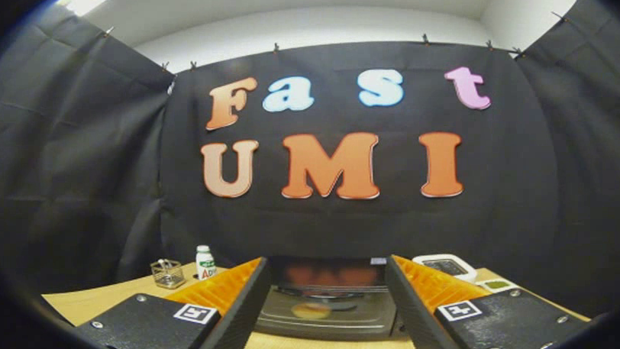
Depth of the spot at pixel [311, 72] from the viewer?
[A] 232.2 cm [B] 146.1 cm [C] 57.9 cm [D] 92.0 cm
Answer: D
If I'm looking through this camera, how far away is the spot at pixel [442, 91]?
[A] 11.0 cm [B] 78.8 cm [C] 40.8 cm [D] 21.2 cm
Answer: B
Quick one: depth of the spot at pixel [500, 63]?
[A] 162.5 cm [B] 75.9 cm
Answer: B
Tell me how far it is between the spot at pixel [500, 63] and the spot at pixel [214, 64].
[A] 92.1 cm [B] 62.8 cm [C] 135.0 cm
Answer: C
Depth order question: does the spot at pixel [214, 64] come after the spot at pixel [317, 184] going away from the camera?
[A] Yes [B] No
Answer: A
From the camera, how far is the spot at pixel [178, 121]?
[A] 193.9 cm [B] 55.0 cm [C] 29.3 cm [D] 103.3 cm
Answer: D
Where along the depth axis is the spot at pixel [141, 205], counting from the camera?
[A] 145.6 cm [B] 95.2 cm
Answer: B
